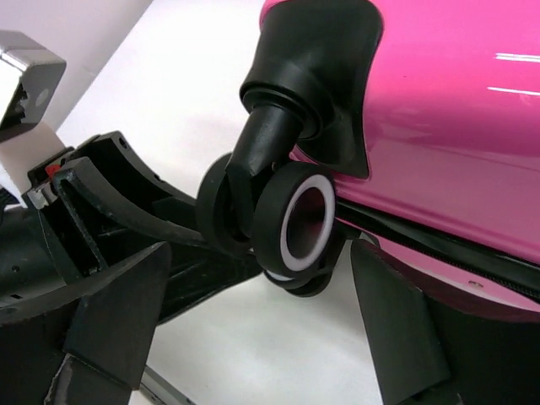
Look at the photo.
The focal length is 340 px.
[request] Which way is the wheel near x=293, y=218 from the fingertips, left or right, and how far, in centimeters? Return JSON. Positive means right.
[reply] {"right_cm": 1.5}
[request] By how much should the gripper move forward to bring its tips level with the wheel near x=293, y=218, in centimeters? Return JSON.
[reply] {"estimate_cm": 1.4}
